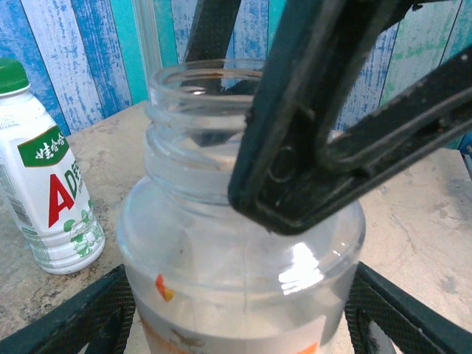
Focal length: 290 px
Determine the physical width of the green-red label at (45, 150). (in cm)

About 2.5 cm.

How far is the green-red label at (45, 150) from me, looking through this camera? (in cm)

About 23.1 cm.

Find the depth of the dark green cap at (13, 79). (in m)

About 0.207 m.

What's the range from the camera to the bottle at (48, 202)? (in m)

About 0.246 m.

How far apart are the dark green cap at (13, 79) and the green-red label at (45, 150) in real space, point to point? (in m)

About 0.056 m.

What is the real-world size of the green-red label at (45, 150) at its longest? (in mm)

About 39 mm.

